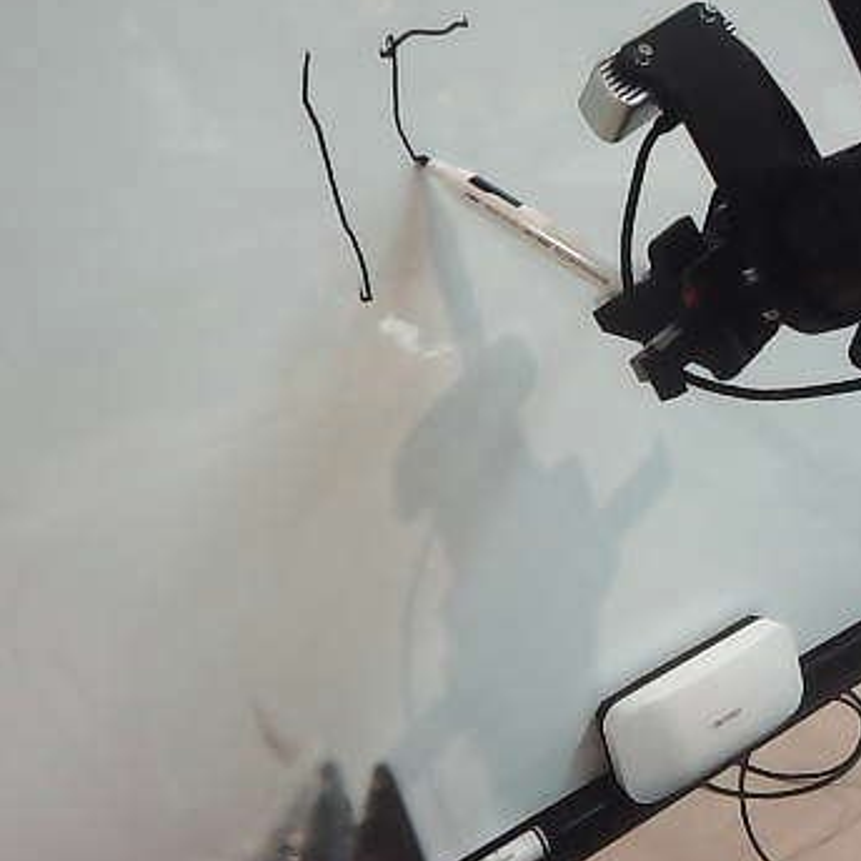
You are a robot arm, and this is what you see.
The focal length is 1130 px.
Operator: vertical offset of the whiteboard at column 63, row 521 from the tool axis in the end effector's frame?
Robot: 22.5 centimetres down
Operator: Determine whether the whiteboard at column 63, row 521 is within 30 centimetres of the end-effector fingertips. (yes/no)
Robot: No
